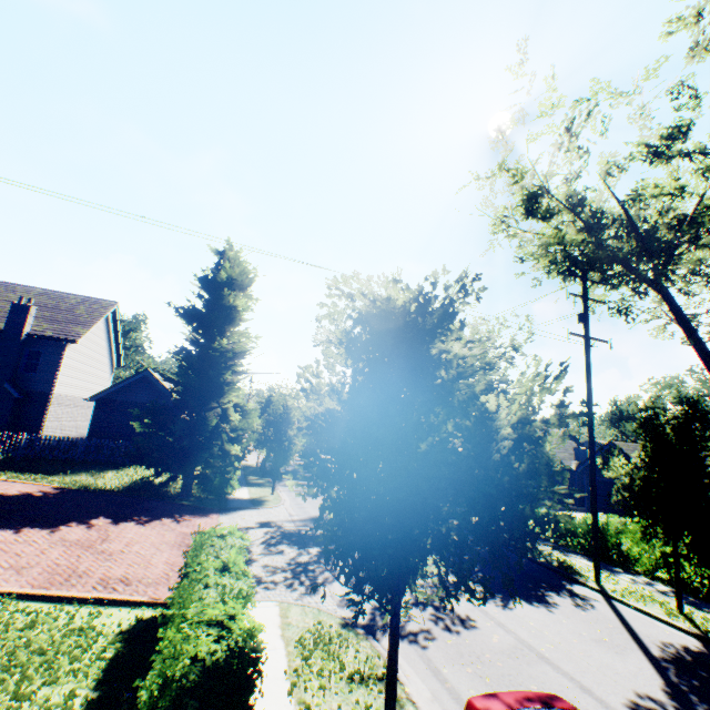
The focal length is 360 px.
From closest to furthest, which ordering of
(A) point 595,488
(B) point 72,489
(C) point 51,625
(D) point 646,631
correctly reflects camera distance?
(C) point 51,625 → (D) point 646,631 → (A) point 595,488 → (B) point 72,489

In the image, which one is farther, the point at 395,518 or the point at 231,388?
the point at 231,388

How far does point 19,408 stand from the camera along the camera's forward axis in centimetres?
2148

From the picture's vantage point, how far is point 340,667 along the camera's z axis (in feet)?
21.5

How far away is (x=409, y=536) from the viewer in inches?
203

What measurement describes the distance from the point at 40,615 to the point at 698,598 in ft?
61.1

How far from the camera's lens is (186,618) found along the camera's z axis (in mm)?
5023

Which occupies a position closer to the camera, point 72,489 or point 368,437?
point 368,437

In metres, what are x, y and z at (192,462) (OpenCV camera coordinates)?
(-8.01, 5.28, 17.50)

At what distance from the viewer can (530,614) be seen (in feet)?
32.3

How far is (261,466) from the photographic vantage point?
3234 cm

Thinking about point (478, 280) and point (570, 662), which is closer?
point (478, 280)

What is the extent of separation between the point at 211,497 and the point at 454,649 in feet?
52.9

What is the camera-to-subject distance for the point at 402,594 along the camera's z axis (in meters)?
5.44

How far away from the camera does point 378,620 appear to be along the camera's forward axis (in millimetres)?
8641

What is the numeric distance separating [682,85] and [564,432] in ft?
45.7

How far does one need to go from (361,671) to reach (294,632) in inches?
71.6

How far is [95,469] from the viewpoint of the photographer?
19.0 metres

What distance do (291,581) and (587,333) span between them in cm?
1421

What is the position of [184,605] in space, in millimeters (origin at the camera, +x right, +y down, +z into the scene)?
(-2526, 3711, 5266)

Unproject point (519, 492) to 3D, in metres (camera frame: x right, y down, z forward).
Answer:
(2.41, 2.00, 5.18)

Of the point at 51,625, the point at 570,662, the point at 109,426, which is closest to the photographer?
the point at 51,625

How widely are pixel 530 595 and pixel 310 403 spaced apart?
1054cm
